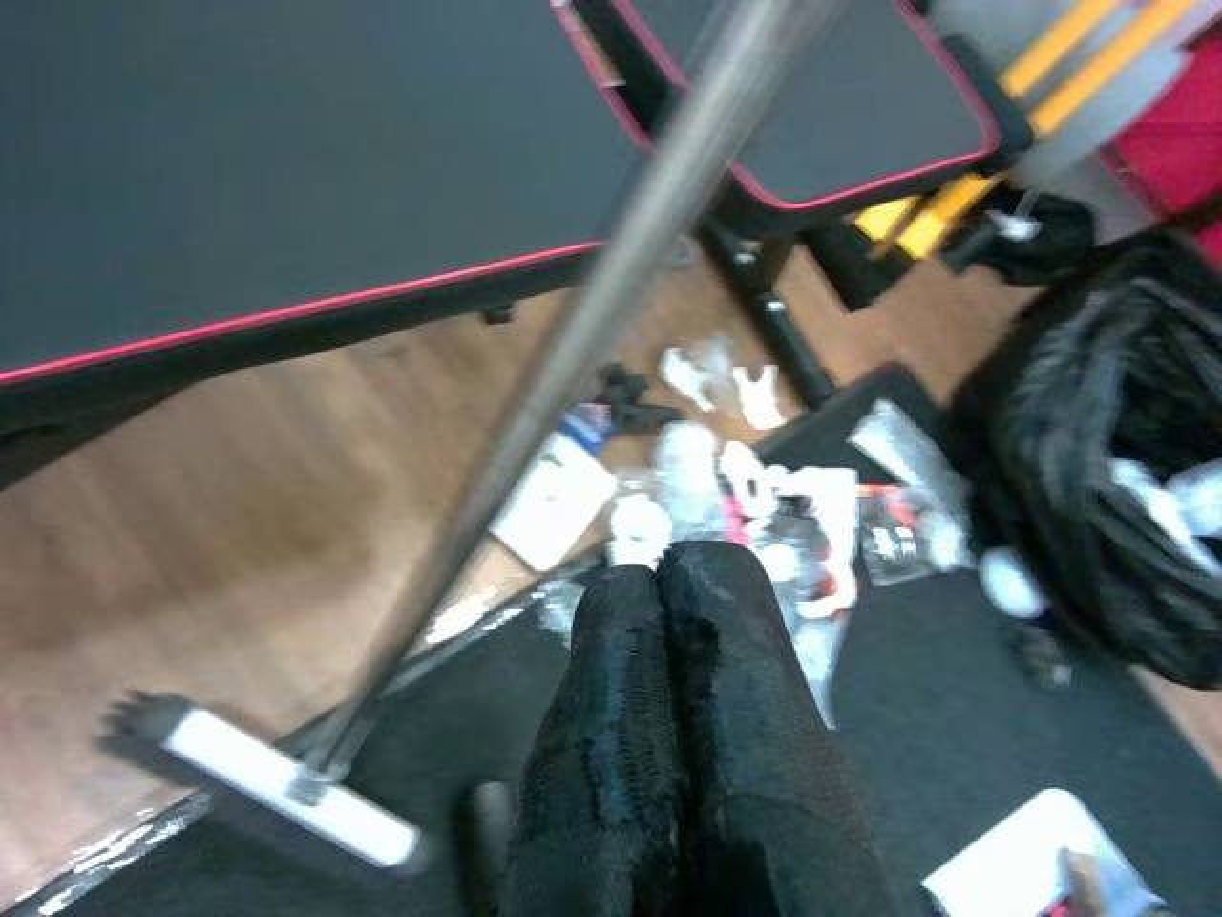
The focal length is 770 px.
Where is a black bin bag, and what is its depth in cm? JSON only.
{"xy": [1104, 373], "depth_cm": 88.2}
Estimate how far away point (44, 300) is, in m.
0.273
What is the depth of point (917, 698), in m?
0.882
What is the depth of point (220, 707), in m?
0.614
